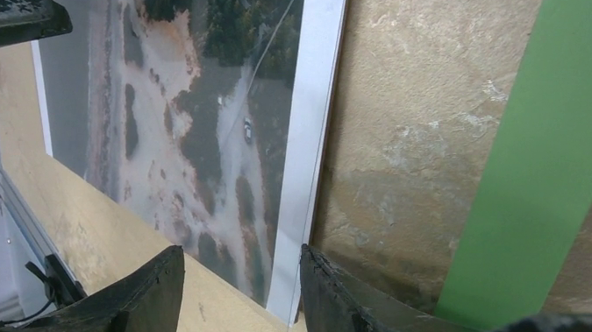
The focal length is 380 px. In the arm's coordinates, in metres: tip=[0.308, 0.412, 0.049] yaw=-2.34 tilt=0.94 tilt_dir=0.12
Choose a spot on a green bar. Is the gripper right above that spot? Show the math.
Green bar: pixel (548, 158)
Where the gripper would land: (277, 239)
Gap right in the picture ~ 0.087 m
Gap up in the picture ~ 0.050 m
Picture right, in the arm's axes = (cos(yaw), sin(yaw)) = (cos(-2.34), sin(-2.34)) = (-0.696, -0.718)
Picture up, in the arm's axes = (-sin(yaw), cos(yaw)) = (0.718, -0.696)
Move = gap right * picture right + gap up * picture up = 0.087 * (-0.696, -0.718) + 0.050 * (0.718, -0.696) = (-0.025, -0.097) m
Target = tip + move = (0.308, 0.412) + (-0.025, -0.097) = (0.283, 0.315) m
Length of the move = sqrt((-0.025)**2 + (-0.097)**2) = 0.100 m
Lined up (within 0.02 m)? 0.100 >= 0.02, so no
